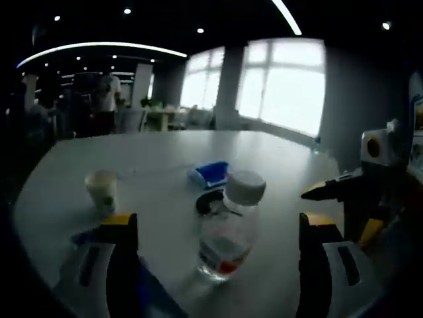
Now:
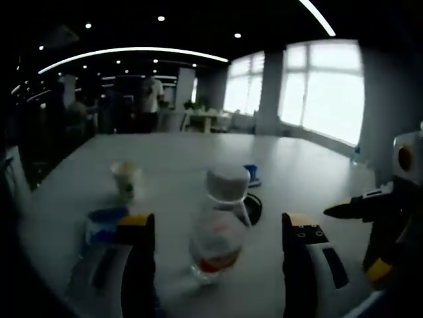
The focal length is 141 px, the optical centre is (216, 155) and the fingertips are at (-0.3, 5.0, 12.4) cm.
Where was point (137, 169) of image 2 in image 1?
[114, 179]
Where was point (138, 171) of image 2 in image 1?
[114, 181]
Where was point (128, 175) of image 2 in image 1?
[106, 187]
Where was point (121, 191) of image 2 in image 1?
[98, 204]
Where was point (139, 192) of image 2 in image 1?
[118, 202]
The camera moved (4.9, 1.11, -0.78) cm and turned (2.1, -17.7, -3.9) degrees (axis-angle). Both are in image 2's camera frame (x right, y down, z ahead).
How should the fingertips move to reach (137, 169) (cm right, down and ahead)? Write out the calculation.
Same point in image 1: (114, 179)
Lens distortion: too large to triangulate
Estimated depth ~ 27.0 cm
Right of the camera ~ -17.2 cm
Down from the camera ~ 3.1 cm
Offset = (right, down, depth) - fingertips = (-17.2, 3.1, 27.0) - (-0.3, 5.0, 12.4) = (-16.9, -1.9, 14.6) cm
Would closing now pinch that exact spot? no
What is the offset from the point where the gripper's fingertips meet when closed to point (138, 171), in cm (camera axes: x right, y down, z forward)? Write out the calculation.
Same point in image 1: (114, 181)
Lens distortion: too large to triangulate
Estimated depth ~ 27.3 cm
Right of the camera ~ -17.3 cm
Down from the camera ~ 3.6 cm
Offset = (right, down, depth) - fingertips = (-17.3, 3.6, 27.3) - (-0.3, 5.0, 12.4) = (-17.0, -1.4, 14.9) cm
Would closing now pinch that exact spot? no
